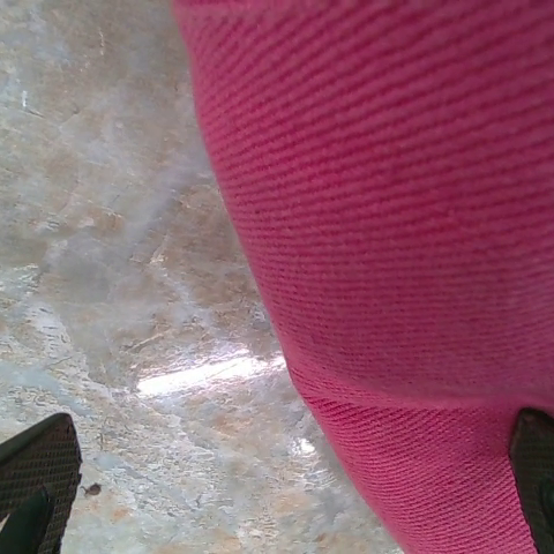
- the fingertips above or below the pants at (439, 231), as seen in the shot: below
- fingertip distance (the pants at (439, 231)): 5.6 cm
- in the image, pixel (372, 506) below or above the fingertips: below
